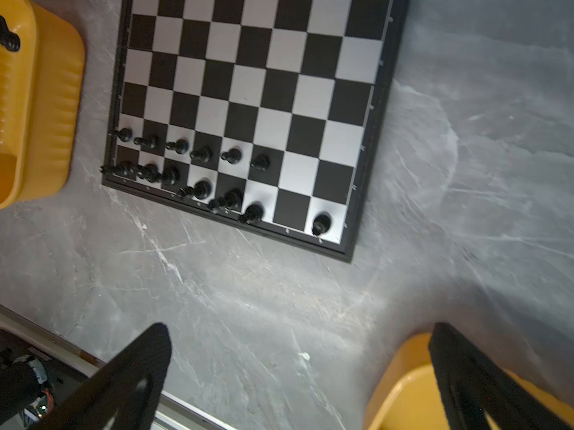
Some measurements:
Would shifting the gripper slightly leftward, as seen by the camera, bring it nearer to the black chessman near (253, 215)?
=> yes
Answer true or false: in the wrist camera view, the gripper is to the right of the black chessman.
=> true
